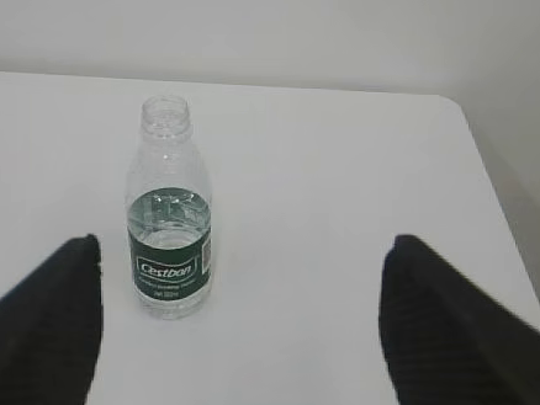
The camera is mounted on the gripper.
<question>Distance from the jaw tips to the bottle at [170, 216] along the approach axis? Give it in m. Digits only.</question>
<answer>0.230</answer>
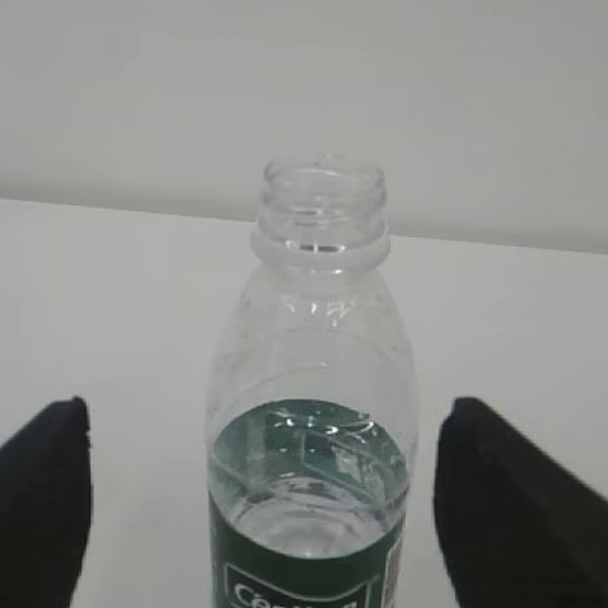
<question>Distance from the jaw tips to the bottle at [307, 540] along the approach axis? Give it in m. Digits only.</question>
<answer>0.040</answer>
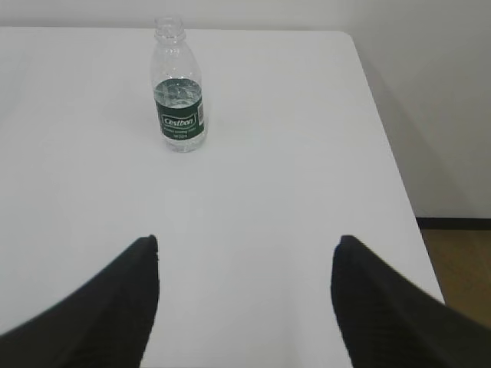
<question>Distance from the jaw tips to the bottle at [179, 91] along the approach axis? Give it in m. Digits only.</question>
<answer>0.333</answer>
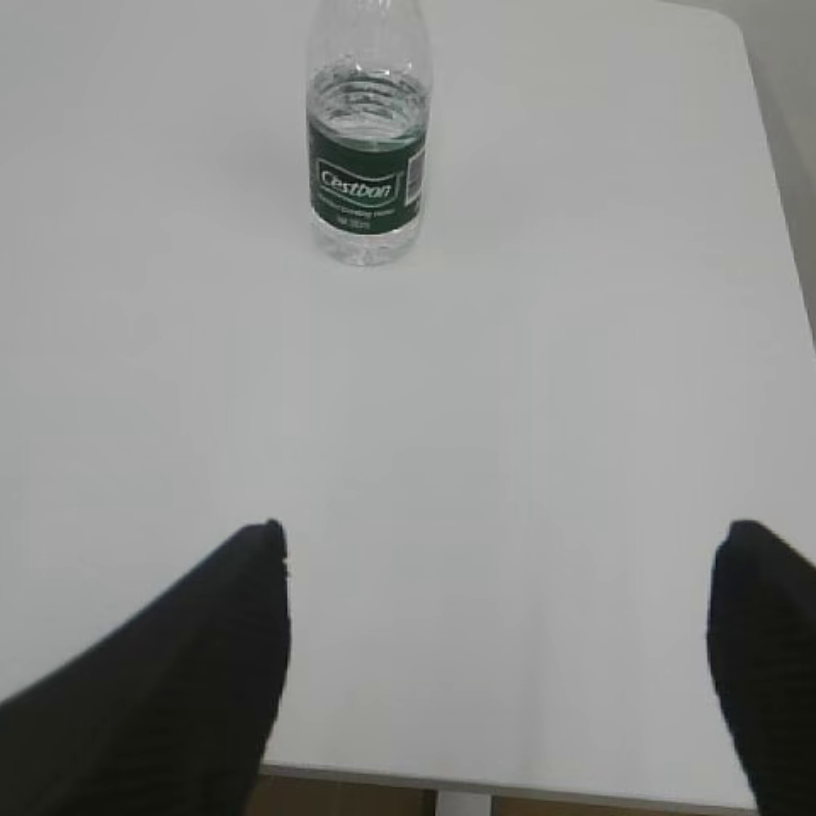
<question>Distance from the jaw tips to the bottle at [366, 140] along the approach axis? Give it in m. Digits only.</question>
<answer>0.312</answer>
